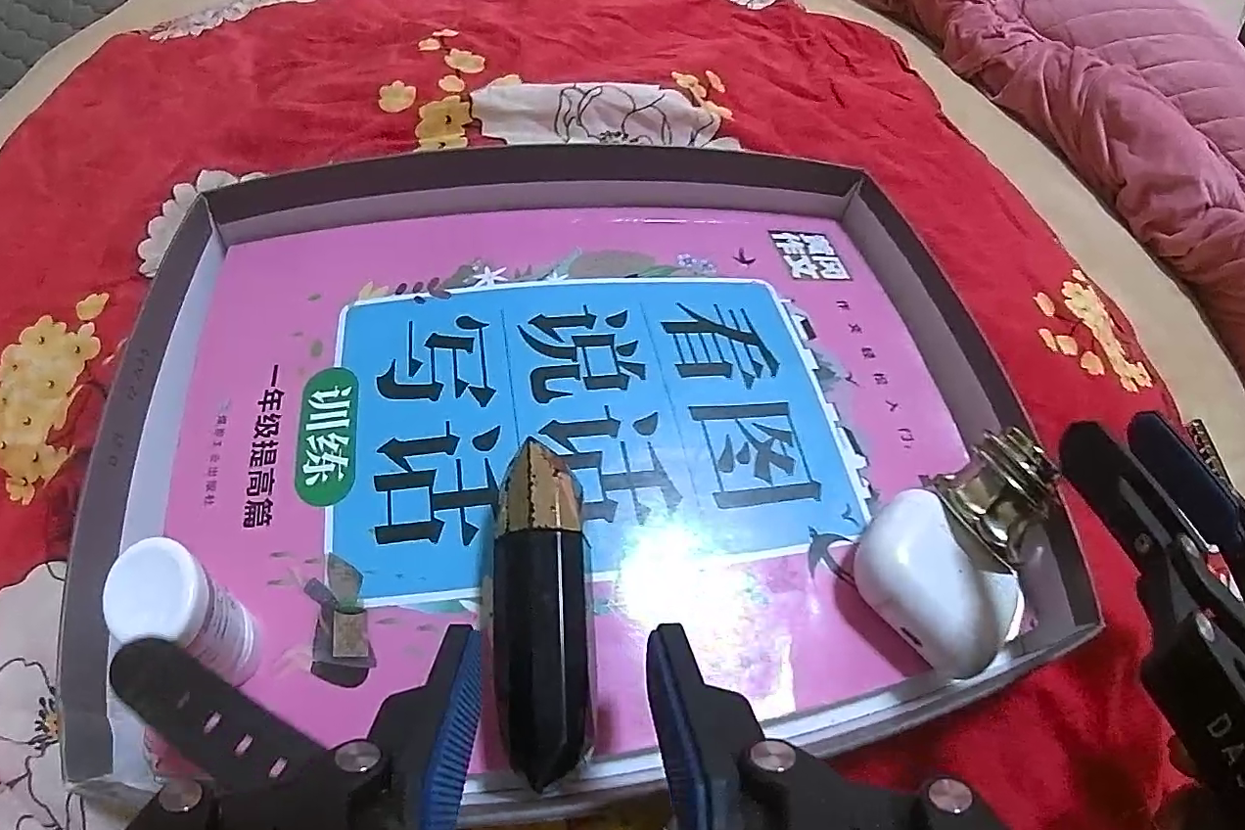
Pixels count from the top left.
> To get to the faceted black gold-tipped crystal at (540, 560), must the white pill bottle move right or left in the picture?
Right.
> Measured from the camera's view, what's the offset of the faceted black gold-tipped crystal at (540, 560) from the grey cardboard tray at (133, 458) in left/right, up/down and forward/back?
0.130 metres right / 0.026 metres down / 0.012 metres back.
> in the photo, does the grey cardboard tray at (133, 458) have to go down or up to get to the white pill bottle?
Down.
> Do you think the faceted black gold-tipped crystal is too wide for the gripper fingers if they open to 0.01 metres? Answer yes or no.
Yes.
